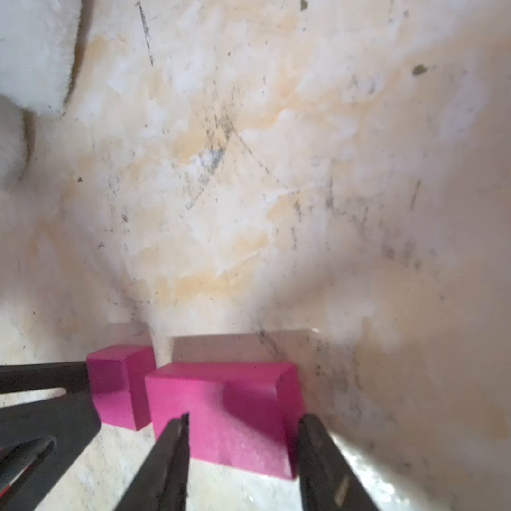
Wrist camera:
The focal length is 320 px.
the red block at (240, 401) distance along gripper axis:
1.0 centimetres
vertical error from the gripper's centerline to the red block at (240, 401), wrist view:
up by 0.5 centimetres
